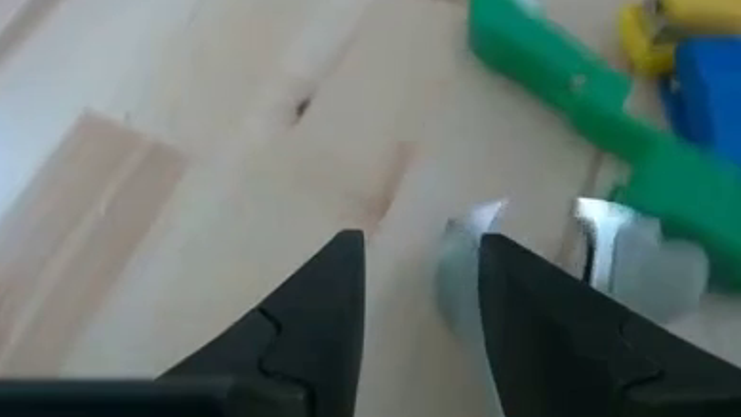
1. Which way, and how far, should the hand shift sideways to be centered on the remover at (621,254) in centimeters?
The left-right offset of the remover at (621,254) with respect to the end effector is 3.8 cm right.
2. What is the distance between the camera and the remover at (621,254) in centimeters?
Judging by eye, the remover at (621,254) is 11.8 cm from the camera.
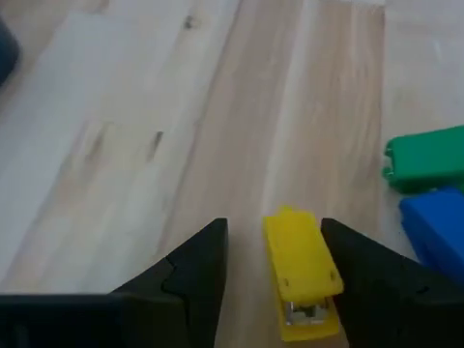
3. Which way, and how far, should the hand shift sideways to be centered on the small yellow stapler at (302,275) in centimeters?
The left-right offset of the small yellow stapler at (302,275) with respect to the end effector is 0.5 cm right.
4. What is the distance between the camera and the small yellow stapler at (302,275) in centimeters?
Judging by eye, the small yellow stapler at (302,275) is 8.4 cm from the camera.
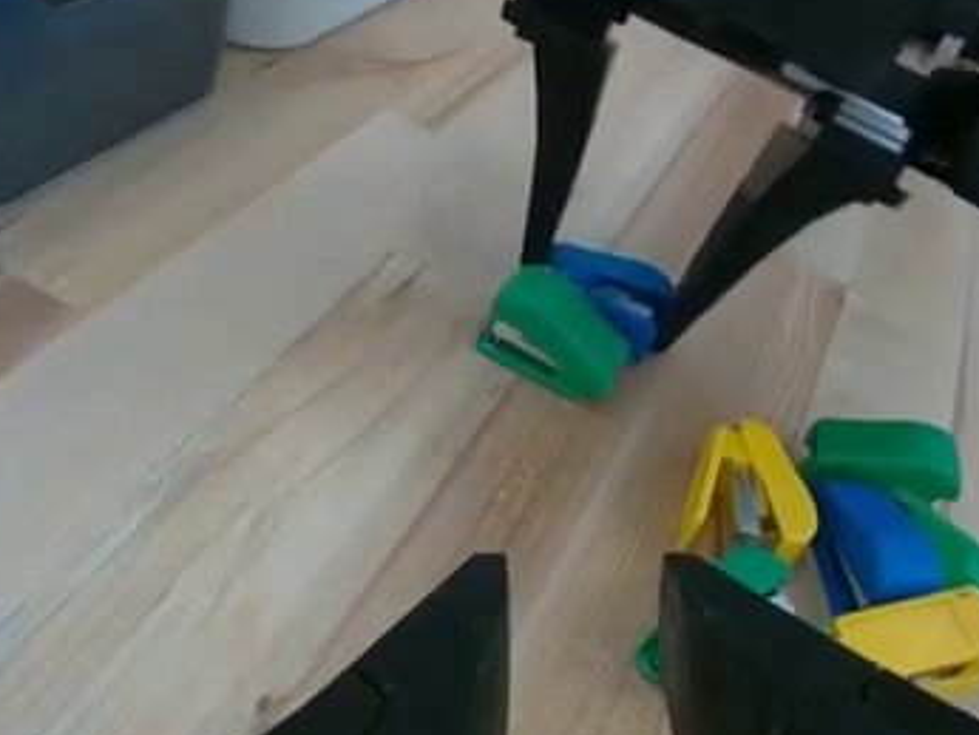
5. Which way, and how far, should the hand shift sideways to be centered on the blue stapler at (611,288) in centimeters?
The left-right offset of the blue stapler at (611,288) with respect to the end effector is 2.0 cm right.
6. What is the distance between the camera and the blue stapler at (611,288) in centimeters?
Judging by eye, the blue stapler at (611,288) is 26.3 cm from the camera.
